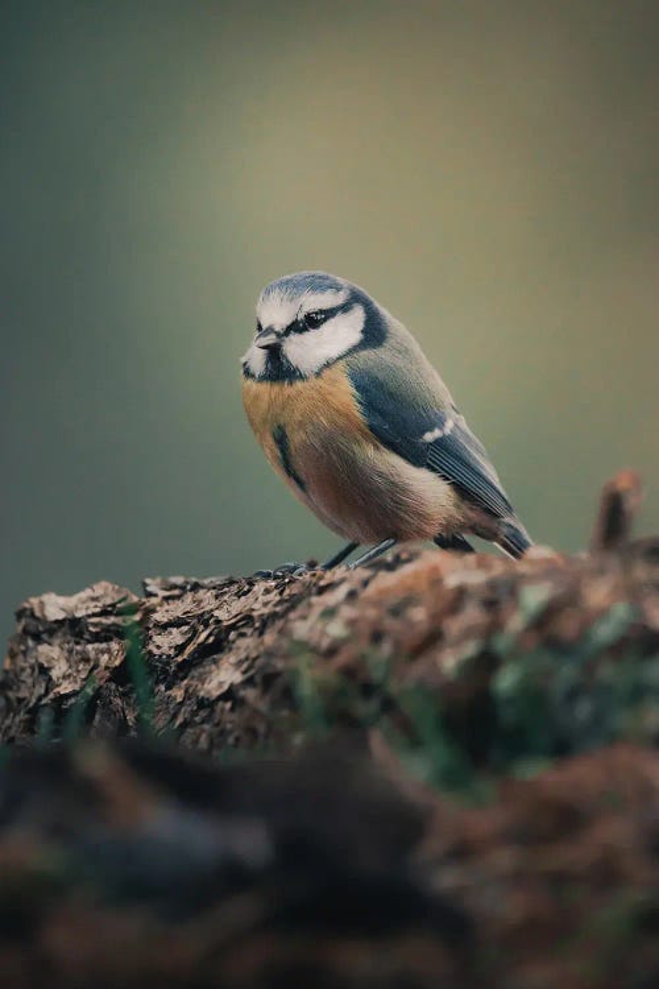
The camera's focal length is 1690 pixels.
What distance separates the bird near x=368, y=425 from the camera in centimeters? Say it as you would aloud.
thirty-nine centimetres
